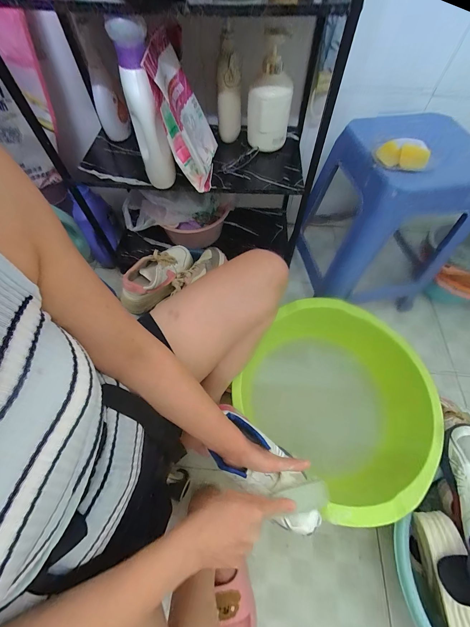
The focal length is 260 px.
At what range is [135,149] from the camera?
0.661 m

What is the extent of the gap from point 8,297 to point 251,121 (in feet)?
2.269

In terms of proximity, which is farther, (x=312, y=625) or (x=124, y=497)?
(x=312, y=625)

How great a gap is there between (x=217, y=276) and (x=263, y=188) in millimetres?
345

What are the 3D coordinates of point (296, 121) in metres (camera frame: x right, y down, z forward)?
(0.163, -0.509, 0.682)

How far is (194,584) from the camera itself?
0.411m

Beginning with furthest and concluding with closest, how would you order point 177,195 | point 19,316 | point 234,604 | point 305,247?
1. point 305,247
2. point 177,195
3. point 234,604
4. point 19,316

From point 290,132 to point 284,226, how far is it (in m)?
0.328

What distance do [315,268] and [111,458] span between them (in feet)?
2.845

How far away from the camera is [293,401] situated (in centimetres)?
64.4

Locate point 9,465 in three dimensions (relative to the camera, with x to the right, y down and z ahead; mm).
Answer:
(-148, 100, 168)

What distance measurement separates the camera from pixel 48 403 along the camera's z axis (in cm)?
19.1

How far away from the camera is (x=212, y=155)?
2.032ft

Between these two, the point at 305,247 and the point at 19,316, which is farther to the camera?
the point at 305,247

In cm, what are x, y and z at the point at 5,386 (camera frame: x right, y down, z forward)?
(-14.7, 4.7, 16.5)

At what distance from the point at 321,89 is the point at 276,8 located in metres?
0.353

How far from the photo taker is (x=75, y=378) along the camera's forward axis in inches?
8.42

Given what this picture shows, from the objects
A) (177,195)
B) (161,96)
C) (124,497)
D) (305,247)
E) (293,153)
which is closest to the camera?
(124,497)

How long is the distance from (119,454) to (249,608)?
0.475 meters

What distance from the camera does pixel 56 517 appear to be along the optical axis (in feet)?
0.772

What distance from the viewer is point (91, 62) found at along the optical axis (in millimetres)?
546

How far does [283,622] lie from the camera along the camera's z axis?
1.673 feet

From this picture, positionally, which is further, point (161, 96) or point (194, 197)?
point (194, 197)
